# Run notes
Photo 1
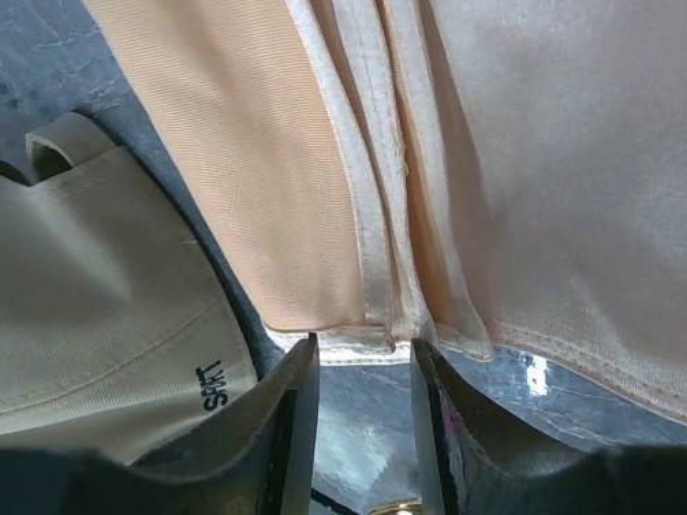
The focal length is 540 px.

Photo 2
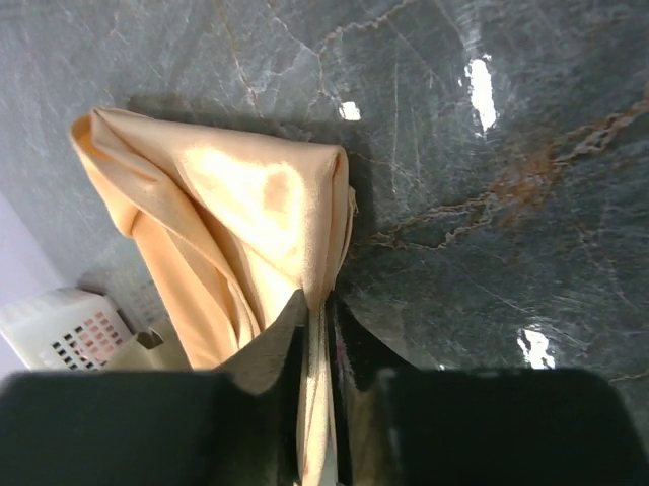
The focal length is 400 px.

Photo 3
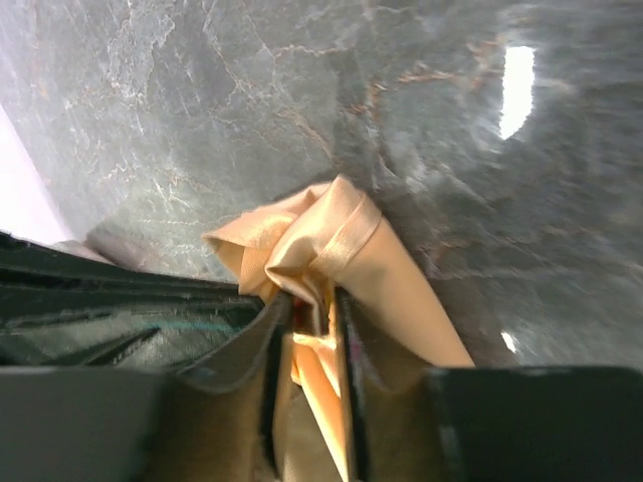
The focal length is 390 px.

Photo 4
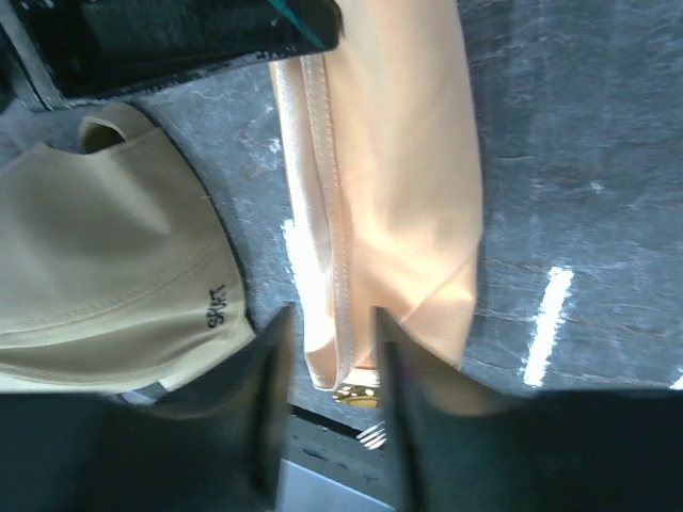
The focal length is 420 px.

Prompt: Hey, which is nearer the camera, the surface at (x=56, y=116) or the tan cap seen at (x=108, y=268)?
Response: the tan cap seen at (x=108, y=268)

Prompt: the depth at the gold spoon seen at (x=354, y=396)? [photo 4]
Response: around 27.1 cm

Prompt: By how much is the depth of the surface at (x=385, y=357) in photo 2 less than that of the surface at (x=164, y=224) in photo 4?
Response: 12.1 cm

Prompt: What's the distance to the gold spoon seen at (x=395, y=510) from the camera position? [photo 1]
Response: around 23.4 cm

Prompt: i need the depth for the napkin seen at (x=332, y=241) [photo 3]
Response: around 11.9 cm

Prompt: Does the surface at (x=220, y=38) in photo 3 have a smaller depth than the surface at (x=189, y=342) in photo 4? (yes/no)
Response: yes

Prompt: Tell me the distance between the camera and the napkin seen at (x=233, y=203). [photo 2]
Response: around 14.7 cm

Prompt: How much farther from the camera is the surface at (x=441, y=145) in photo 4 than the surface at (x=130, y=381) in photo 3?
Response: 10.1 cm

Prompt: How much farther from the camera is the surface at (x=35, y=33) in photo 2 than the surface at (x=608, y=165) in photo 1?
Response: 12.4 cm

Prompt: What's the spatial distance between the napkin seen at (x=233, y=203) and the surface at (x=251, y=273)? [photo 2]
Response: around 3.6 cm

